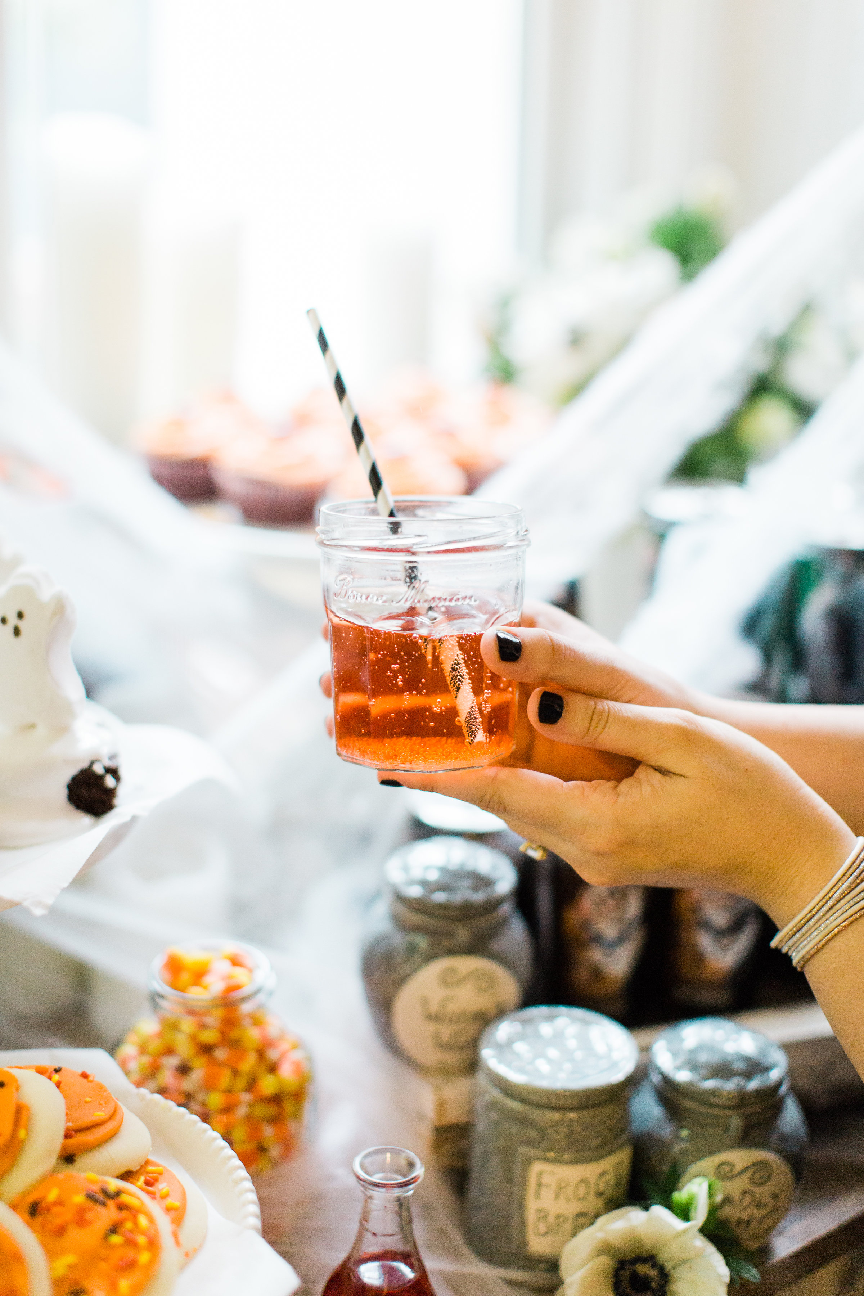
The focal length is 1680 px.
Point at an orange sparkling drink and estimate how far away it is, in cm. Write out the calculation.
Pixel: (420, 629)
Edge pixels: (420, 499), (420, 769)
Span in the image = 769 - 499 = 270 px
True span ≈ 10.0 cm
Depth = focal length × true span / span in the image = 1680 × 10.0 / 270 = 62.2 cm
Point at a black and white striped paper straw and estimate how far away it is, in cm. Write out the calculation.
Pixel: (411, 566)
Edge pixels: (310, 310), (481, 741)
Span in the image = √((481 - 310)² + (741 - 310)²) = 464 px
True span ≈ 17.4 cm
Depth = focal length × true span / span in the image = 1680 × 17.4 / 464 = 63.0 cm
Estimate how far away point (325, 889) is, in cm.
88.6
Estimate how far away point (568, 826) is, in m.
0.650
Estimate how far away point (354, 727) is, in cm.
63.8
